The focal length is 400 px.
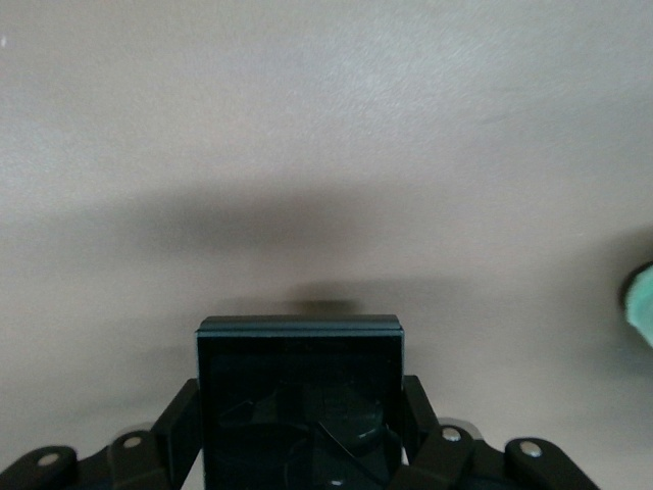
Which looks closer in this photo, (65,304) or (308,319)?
(308,319)

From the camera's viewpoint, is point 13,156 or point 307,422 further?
point 13,156

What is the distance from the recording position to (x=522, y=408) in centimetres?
19.5

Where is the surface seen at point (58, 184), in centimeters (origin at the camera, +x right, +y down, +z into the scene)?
(-11.6, -2.7, 16.9)

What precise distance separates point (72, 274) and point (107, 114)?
73 millimetres

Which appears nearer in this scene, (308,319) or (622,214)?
(308,319)

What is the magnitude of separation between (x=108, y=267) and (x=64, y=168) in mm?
46

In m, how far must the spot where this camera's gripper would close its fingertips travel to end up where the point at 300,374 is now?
0.03

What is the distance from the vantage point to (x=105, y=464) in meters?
0.10

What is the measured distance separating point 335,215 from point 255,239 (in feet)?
0.12

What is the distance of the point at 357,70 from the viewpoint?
158 mm

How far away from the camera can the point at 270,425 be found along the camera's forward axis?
0.473 feet

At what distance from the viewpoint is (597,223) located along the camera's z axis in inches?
6.79

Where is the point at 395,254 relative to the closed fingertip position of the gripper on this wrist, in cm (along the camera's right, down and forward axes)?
(4.0, -5.6, 1.2)

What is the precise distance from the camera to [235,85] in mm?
159

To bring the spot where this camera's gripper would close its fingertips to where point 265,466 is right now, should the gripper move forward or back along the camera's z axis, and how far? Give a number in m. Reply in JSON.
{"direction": "back", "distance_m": 0.019}

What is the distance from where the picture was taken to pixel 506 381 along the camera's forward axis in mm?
191

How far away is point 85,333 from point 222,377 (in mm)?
88

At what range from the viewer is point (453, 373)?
19.0 centimetres

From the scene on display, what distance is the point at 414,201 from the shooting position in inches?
6.71

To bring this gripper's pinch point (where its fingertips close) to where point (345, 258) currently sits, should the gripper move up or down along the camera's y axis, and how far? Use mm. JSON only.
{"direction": "up", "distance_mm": 54}

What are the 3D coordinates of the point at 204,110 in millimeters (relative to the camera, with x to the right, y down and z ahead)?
(-51, -56, 162)

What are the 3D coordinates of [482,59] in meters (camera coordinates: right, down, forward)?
(0.061, -0.075, 0.157)

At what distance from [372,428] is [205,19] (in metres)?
0.17

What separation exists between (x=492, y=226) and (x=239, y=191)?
0.365 ft
